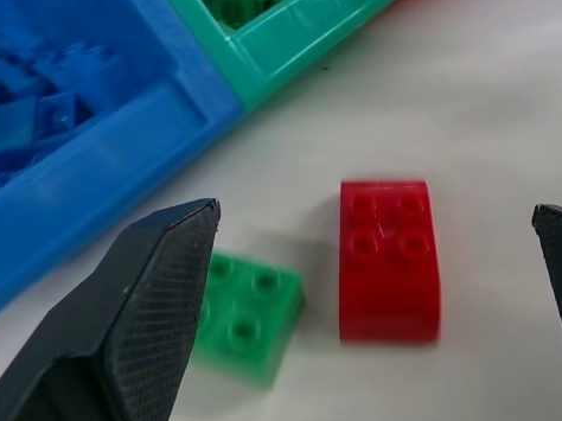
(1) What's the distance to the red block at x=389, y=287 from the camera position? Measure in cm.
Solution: 13.8 cm, roughly.
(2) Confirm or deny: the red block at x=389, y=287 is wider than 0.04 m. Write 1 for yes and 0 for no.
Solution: 0
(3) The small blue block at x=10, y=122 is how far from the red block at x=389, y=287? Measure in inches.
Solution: approx 6.6 in
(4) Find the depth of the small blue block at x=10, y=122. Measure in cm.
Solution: The camera is 18.9 cm from the small blue block at x=10, y=122.
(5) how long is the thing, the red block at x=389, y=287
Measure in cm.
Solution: close to 5.3 cm
